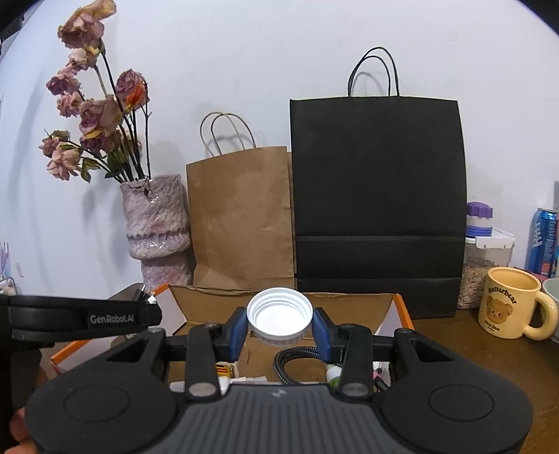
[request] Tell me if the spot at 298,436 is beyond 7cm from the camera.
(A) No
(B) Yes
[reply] A
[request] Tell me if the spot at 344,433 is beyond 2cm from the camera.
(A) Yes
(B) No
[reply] A
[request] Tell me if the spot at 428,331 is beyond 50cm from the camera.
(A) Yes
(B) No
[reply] B
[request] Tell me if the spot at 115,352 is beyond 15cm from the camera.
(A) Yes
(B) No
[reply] B
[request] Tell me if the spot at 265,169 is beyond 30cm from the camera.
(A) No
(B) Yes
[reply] B
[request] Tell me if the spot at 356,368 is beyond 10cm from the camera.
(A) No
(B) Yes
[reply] A
